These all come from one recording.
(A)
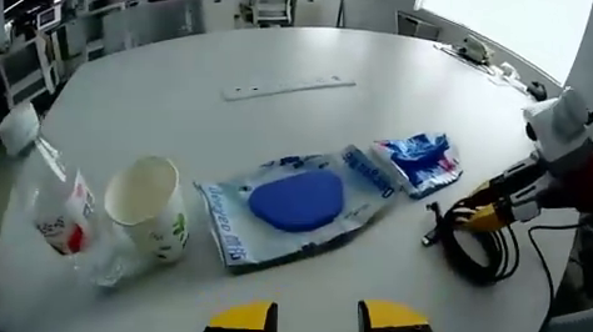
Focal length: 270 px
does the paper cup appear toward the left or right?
left
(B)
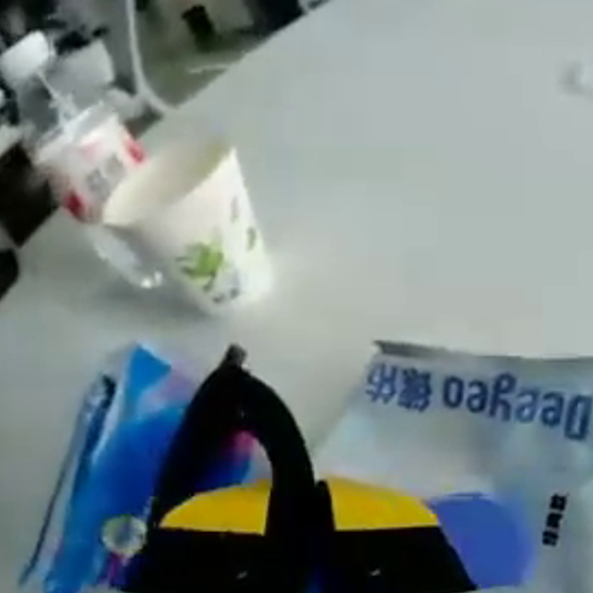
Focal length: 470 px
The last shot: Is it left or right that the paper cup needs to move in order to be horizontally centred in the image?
right
